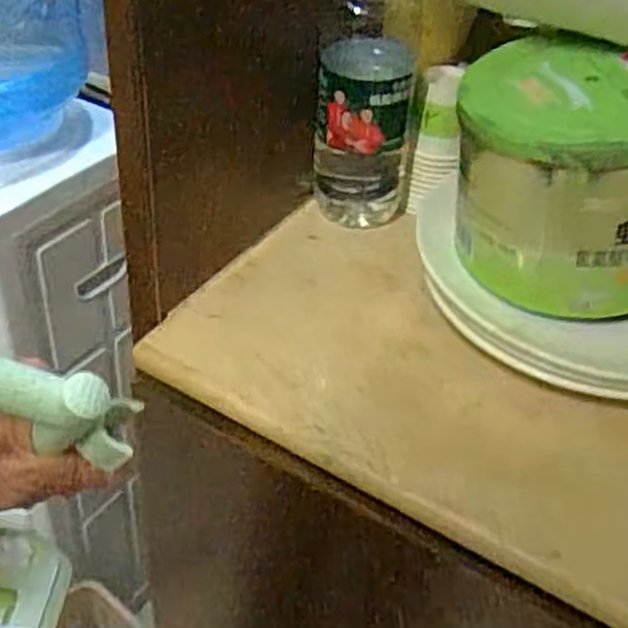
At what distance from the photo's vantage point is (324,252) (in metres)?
0.546

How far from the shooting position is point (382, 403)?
0.440 m

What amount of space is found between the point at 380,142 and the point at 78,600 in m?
0.837

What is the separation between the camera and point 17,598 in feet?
3.272

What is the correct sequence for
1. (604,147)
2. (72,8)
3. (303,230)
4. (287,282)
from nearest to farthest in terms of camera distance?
1. (604,147)
2. (287,282)
3. (303,230)
4. (72,8)

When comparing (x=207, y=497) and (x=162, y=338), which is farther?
(x=207, y=497)

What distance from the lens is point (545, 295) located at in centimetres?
46.7

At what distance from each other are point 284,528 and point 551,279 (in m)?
0.746

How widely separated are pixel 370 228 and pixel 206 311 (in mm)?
150

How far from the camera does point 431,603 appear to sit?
1088mm

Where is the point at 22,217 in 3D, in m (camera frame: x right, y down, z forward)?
(-0.269, -0.089, 0.714)

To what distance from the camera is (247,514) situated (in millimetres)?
1112

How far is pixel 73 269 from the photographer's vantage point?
836 mm

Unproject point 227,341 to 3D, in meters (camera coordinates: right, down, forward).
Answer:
(-0.051, 0.016, 0.467)

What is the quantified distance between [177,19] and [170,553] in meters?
0.827

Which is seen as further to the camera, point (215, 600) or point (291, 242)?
point (215, 600)

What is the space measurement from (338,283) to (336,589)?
714 millimetres

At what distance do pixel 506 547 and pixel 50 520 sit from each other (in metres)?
0.791

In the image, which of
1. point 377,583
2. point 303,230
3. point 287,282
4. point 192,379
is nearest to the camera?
point 192,379

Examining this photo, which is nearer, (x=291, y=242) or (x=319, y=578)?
(x=291, y=242)

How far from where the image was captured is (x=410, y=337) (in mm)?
486

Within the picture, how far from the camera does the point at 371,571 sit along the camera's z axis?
1103mm

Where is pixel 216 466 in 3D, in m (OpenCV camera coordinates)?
(-0.135, 0.210, 1.099)
